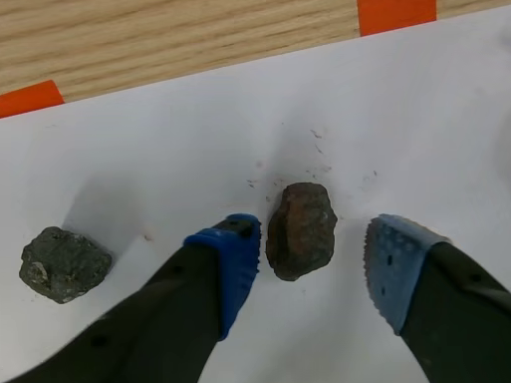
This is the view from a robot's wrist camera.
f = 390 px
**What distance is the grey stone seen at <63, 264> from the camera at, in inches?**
4.3 in.

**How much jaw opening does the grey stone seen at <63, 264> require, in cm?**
roughly 2.4 cm

